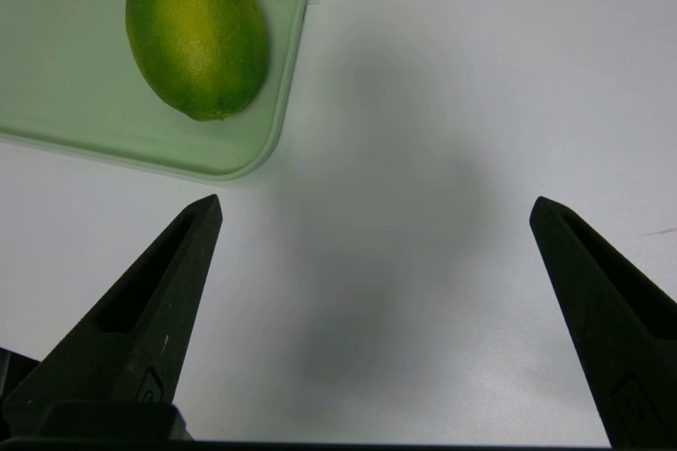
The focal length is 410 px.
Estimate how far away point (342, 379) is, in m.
0.22
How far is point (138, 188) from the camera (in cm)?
25.5
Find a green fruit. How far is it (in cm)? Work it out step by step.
Pixel: (198, 38)
Edge pixels: (135, 60), (267, 60)
Span in the image = 267 − 135 = 132 px
Physical span ≈ 6.3 cm
Distance = focal length × physical span ÷ span in the image = 410 × 6.3 ÷ 132 = 19.6 cm
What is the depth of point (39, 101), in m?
0.27
